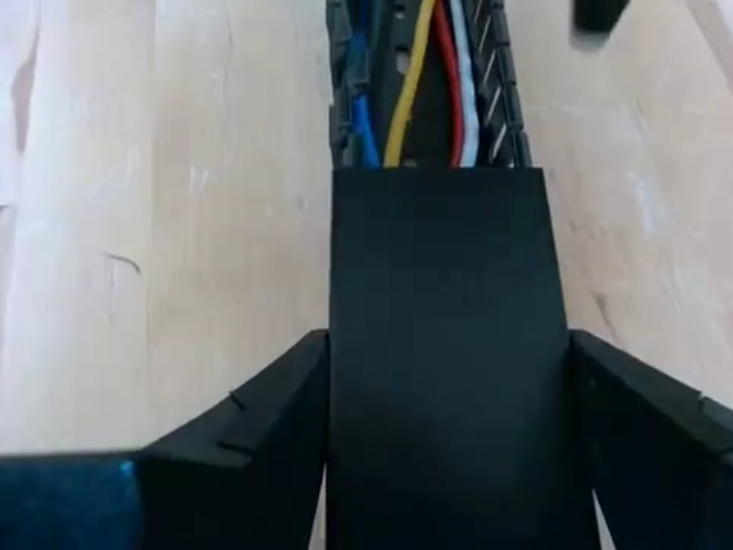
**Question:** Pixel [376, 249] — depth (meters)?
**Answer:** 0.103

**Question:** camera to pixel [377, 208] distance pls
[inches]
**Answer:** 4.2

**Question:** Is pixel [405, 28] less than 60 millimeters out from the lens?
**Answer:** Nope.

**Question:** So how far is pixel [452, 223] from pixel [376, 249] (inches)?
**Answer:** 0.7

